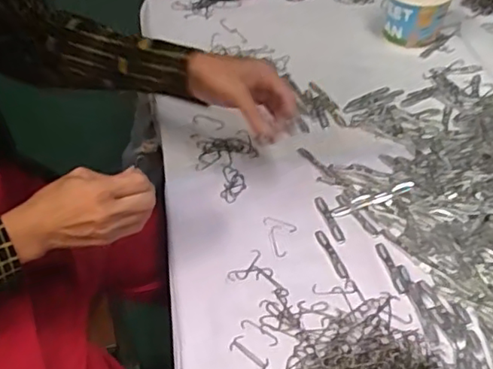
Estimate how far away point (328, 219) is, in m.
0.649
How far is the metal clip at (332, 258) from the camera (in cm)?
62.1
